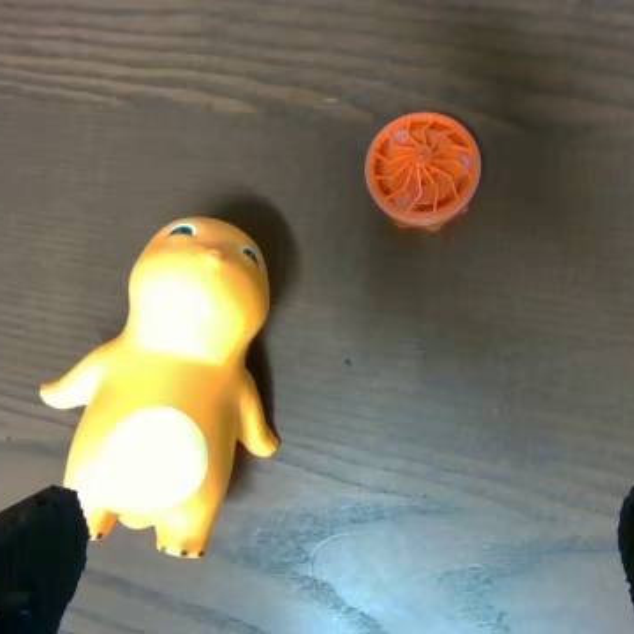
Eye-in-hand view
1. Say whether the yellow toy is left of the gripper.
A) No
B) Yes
B
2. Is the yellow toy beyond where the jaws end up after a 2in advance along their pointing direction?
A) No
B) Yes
B
